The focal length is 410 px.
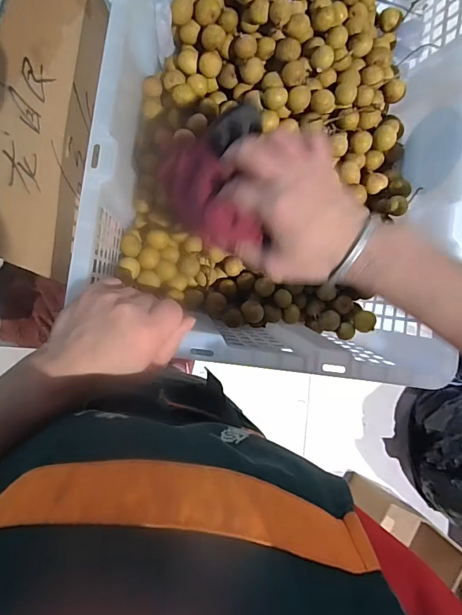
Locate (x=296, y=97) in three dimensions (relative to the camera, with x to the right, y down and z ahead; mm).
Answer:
(66, -219, 417)

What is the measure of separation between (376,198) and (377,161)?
0.04 m

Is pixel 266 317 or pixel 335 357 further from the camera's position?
pixel 266 317

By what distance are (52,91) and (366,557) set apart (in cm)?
40.7

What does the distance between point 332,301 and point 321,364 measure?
0.14 m

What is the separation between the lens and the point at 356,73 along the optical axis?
1.418 ft

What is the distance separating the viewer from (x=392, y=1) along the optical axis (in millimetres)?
473

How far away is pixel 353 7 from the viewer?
436 mm

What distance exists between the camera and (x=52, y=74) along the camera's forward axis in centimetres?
34.3

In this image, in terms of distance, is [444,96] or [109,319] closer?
[109,319]

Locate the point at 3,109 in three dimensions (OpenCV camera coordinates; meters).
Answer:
(-0.178, -0.155, 0.296)

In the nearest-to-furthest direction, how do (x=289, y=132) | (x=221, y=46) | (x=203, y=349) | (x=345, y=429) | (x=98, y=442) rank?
(x=98, y=442) < (x=289, y=132) < (x=203, y=349) < (x=221, y=46) < (x=345, y=429)

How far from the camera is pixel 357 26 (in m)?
0.43

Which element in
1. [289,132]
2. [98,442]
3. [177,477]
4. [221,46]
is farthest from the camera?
[221,46]

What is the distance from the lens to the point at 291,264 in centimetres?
31.6

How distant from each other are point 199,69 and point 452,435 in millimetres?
1244

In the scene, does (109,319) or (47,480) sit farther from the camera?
(109,319)

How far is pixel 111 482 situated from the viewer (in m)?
0.21

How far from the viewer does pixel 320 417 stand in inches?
56.90

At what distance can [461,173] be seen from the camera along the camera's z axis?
1.298ft

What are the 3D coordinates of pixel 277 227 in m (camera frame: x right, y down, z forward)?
(0.033, -0.059, 0.299)

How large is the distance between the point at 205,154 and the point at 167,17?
16.9 cm

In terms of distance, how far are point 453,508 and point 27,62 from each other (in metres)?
1.53
